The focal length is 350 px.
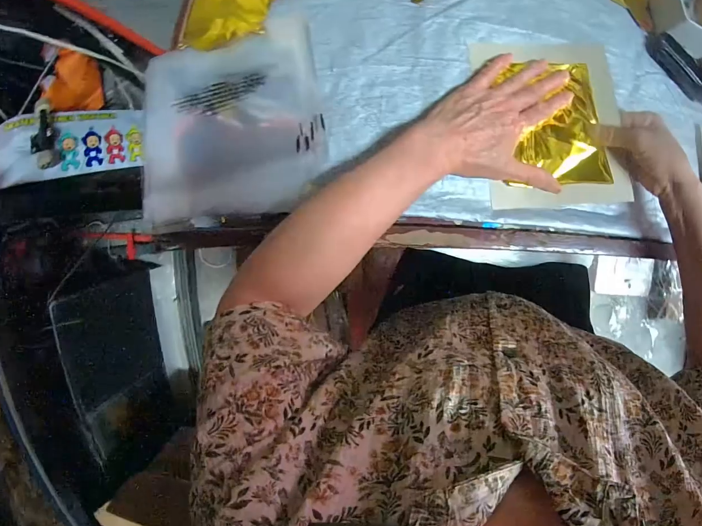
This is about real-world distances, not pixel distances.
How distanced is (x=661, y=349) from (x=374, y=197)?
1.453 meters

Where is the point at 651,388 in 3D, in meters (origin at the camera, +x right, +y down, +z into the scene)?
(0.265, 0.111, 0.209)

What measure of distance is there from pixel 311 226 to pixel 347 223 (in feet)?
0.098

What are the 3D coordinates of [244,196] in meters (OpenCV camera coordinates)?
(-0.118, -0.074, 0.370)

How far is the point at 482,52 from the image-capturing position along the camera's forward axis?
12.56 inches

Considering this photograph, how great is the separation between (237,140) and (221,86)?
0.255 ft

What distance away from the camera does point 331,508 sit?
0.541 ft

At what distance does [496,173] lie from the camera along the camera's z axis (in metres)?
0.311

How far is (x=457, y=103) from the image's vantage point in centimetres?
30.6

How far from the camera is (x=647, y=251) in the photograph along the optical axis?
30.1 centimetres

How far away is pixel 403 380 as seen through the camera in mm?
252

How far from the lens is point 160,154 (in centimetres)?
36.8

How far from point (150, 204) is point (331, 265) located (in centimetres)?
25.6

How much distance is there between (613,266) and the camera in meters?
0.824

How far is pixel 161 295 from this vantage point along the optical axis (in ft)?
3.562

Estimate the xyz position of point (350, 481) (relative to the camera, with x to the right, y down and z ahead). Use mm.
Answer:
(-4, 132, 182)

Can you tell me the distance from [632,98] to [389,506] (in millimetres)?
493

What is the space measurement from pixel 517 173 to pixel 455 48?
0.160 metres
